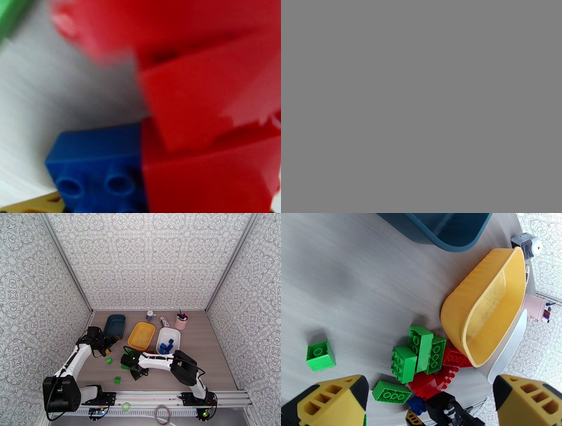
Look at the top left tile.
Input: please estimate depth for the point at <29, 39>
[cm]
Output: 6
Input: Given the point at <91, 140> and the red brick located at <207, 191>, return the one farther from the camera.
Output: point at <91, 140>
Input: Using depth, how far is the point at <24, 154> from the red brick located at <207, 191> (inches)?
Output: 3
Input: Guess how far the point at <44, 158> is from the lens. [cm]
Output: 9
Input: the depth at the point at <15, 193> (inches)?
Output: 4
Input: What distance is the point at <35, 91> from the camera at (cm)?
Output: 7
